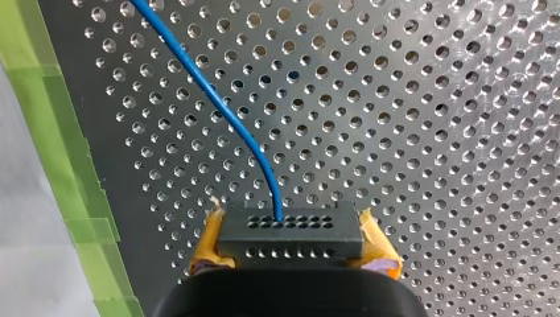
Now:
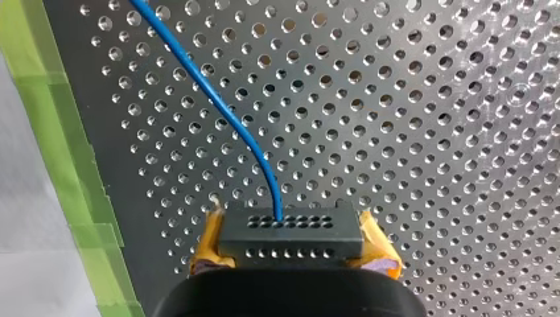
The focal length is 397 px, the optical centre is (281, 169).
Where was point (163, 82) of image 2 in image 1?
[157, 74]
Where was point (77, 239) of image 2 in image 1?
[73, 234]
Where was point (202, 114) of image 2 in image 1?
[197, 106]
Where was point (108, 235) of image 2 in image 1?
[105, 230]
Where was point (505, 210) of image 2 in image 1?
[502, 201]
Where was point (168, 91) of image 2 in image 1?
[163, 83]
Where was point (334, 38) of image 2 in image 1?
[330, 29]
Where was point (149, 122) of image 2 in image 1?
[144, 114]
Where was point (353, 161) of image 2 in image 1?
[350, 153]
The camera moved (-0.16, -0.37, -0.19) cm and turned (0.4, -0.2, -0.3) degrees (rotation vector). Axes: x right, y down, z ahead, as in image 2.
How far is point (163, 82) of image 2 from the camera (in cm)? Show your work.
In image 1: (157, 74)
Lens distortion: small
Corrected for the turn = (157, 74) rotated by (-0.4, 0.2, 0.3) degrees = (159, 76)
Disparity in y = 76 - 82 = -6 px, too small to triangulate
Depth ≈ 28.1 cm
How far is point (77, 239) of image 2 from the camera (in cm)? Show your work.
In image 1: (73, 234)
Lens distortion: small
Corrected for the turn = (73, 234) rotated by (-0.4, 0.2, 0.3) degrees = (74, 236)
Disparity in x = 74 - 77 = -3 px, too small to triangulate
Depth ≈ 34.7 cm
